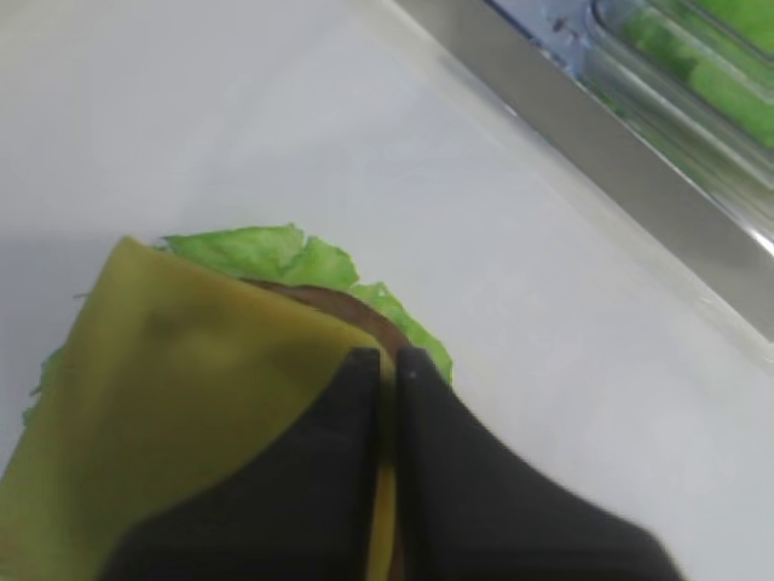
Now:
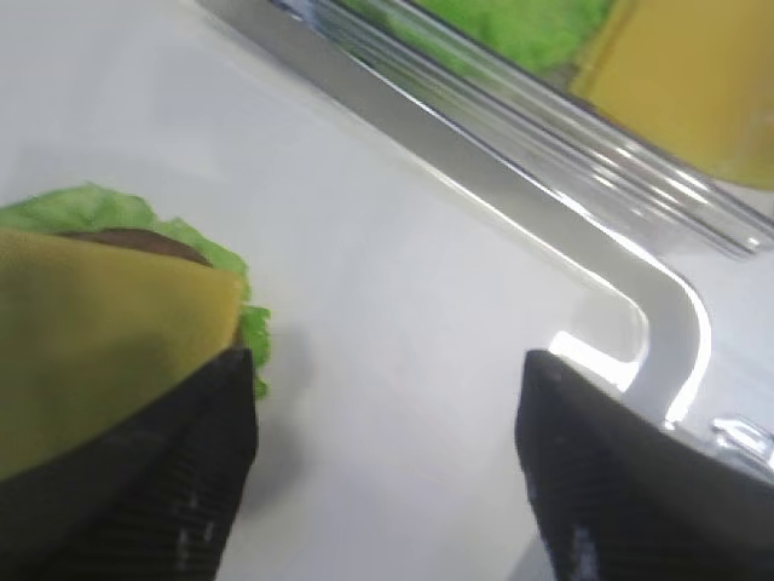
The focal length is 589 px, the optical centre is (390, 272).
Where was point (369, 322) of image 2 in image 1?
[578, 454]
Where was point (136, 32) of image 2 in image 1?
[362, 63]
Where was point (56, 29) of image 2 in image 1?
[279, 50]
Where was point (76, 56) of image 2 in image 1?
[295, 81]
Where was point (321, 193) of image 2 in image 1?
[541, 277]
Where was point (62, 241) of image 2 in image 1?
[253, 291]
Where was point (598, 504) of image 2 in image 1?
on the gripper
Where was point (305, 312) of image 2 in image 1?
[498, 423]
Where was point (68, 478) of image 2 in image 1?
on the gripper
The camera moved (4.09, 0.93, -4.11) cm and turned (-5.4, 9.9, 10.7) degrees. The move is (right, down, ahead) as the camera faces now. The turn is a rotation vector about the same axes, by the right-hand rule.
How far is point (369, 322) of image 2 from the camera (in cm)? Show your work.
In image 1: (578, 454)
Lens distortion: small
Corrected for the turn = (578, 454) rotated by (5.4, -9.9, -10.7) degrees = (492, 362)
Parallax in x = 492 - 369 = 123 px
Pixels from centre = 492 - 390 = 102 px
Depth = (focal length × move right - pixels from centre × move ahead) / parallax = (589 × 4.09 - 102 × (-4.11)) / 123 = (2409.01 - (-419.22)) / 123 = 2828.23 / 123 = 23.0 cm
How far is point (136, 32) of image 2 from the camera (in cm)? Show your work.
In image 1: (362, 63)
Lens distortion: small
Corrected for the turn = (362, 63) rotated by (5.4, -9.9, -10.7) degrees = (208, 10)
Parallax in x = 208 - 136 = 72 px
Pixels from centre = 208 - 390 = -182 px
Depth = (focal length × move right - pixels from centre × move ahead) / parallax = (589 × 4.09 - (-182) × (-4.11)) / 72 = (2409.01 - 748.02) / 72 = 1660.99 / 72 = 23.1 cm
